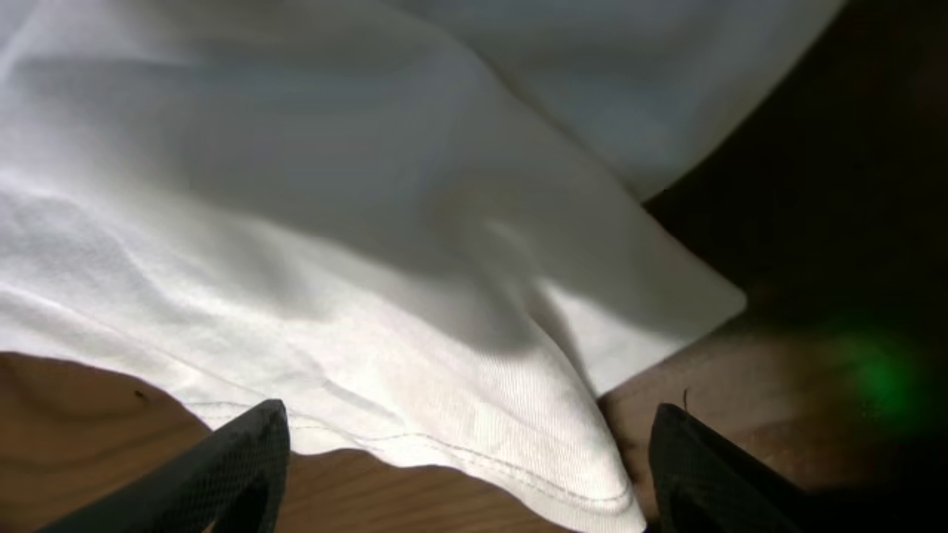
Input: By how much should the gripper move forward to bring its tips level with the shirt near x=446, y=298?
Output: The shirt near x=446, y=298 lies ahead of the gripper tips, along the gripper axis, by 16 mm.
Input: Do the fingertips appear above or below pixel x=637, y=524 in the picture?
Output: The fingertips appear above pixel x=637, y=524 in the picture.
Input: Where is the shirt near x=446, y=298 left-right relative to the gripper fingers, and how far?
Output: The off-center distance of the shirt near x=446, y=298 from the gripper centerline is 5 mm to the left.
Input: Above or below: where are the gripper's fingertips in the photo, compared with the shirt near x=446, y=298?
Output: In the photo, the gripper's fingertips are below the shirt near x=446, y=298.
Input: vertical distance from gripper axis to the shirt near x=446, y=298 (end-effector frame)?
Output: In the wrist camera image, the vertical offset of the shirt near x=446, y=298 from the gripper's pointing line is 24 mm up.
